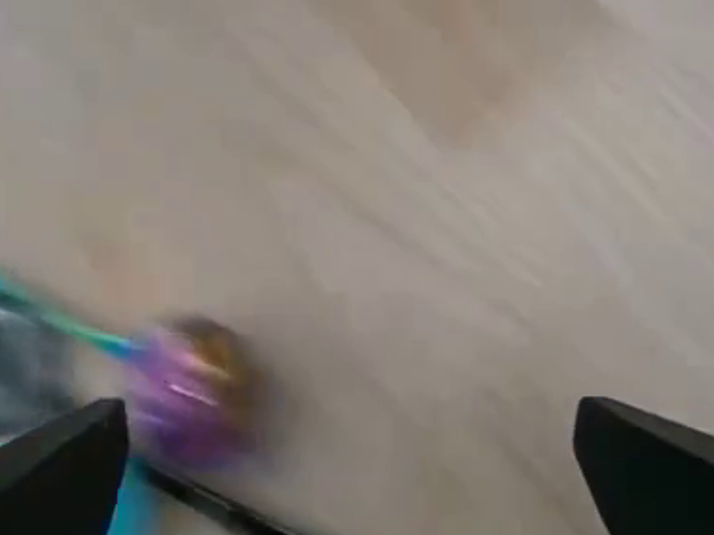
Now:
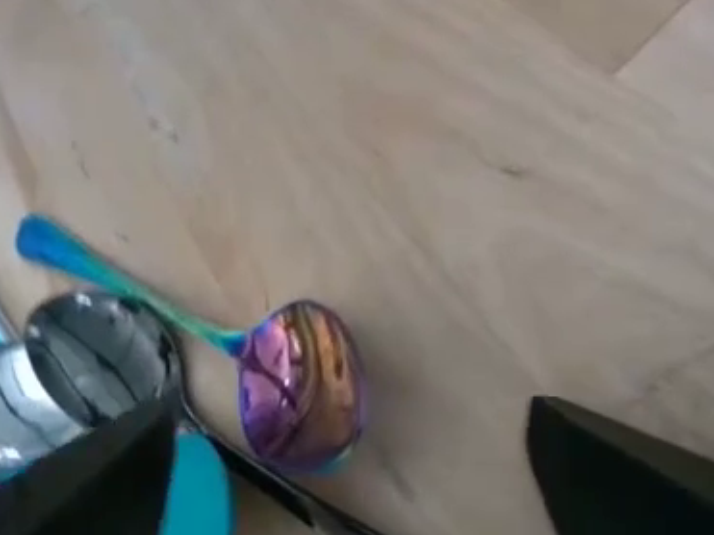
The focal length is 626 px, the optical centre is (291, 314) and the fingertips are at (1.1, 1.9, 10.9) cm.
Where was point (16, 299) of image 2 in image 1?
out of view
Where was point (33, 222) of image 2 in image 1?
out of view
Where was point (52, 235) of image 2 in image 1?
out of view
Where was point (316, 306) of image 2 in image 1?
[210, 324]
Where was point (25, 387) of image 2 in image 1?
out of view
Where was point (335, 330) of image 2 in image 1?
[229, 347]
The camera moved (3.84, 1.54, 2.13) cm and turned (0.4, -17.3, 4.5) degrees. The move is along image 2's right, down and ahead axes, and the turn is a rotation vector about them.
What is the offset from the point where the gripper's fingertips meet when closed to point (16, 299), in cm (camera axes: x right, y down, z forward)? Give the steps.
In image 1: out of view, so can't triangulate
Depth ≈ 22.6 cm
Right of the camera = (x − centre x) × depth / focal length = (16 − 291) × 22.6 / 626 = -9.9 cm
Down from the camera = (y − centre y) × depth / focal length = (299 − 314) × 22.6 / 626 = -0.5 cm
Offset = (right, down, depth) − fingertips = (-9.9, -0.5, 22.6) − (1.1, 1.9, 10.9) = (-11.0, -2.4, 11.7) cm
Between the fingers? no
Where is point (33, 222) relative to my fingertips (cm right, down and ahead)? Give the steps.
In image 1: out of view, so can't triangulate
Depth ≈ 21.8 cm
Right of the camera = (x − centre x) × depth / focal length = (33 − 291) × 21.8 / 626 = -9.0 cm
Down from the camera = (y − centre y) × depth / focal length = (222 − 314) × 21.8 / 626 = -3.2 cm
Offset = (right, down, depth) − fingertips = (-9.0, -3.2, 21.8) − (1.1, 1.9, 10.9) = (-10.1, -5.1, 10.9) cm
Between the fingers? no
